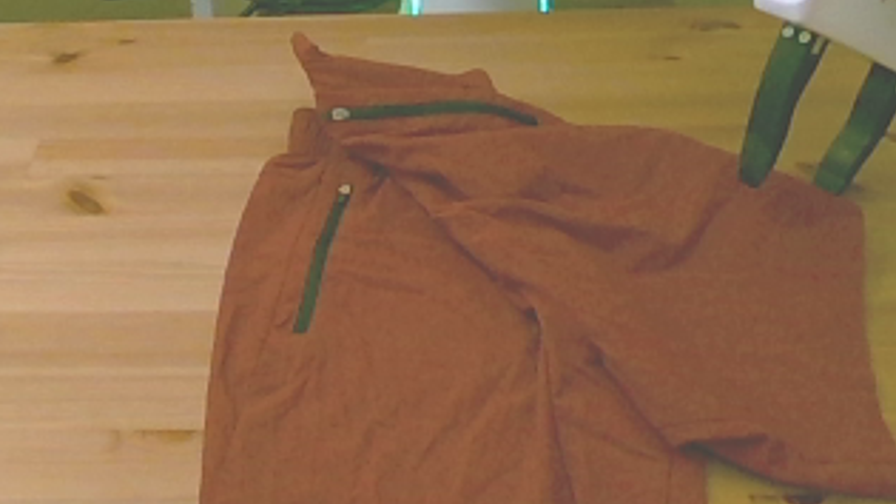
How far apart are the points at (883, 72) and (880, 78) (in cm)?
0.4
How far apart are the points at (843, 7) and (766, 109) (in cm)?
7.5
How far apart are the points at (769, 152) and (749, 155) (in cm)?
1.4
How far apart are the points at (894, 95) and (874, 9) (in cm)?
8.7
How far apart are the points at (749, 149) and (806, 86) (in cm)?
5.1
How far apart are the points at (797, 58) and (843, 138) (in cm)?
10.7
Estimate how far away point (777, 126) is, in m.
0.676
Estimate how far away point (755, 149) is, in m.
0.689
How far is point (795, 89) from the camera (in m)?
0.669
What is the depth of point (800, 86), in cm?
67.1
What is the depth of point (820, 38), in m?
0.665
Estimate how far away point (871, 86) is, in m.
0.731
